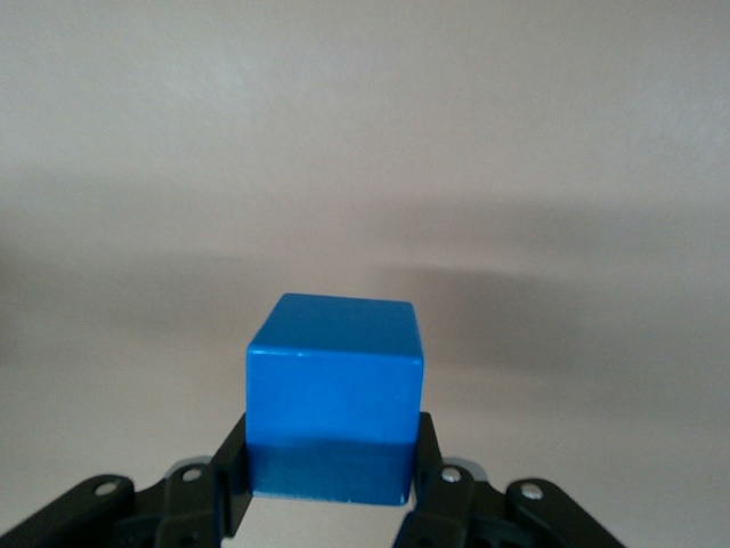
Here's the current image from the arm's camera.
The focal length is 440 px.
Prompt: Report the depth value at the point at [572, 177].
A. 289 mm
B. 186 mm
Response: A.

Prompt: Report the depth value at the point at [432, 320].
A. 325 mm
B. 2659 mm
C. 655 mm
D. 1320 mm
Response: A.

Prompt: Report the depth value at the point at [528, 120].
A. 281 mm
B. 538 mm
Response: A.

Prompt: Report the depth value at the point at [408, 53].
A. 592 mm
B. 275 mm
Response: B.

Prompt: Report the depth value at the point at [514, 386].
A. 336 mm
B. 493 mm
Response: A.

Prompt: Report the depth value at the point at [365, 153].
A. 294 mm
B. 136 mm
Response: A.

